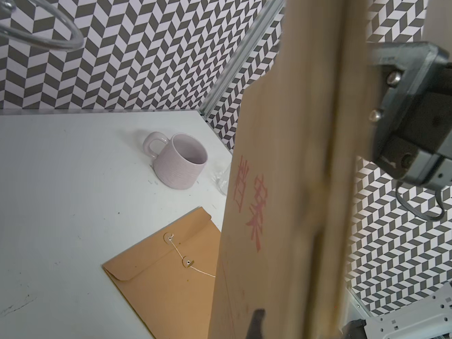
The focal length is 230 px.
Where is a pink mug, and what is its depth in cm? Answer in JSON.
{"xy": [179, 163], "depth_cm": 50.1}
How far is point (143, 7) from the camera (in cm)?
43.5
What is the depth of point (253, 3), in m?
0.621
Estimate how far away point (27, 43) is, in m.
0.361
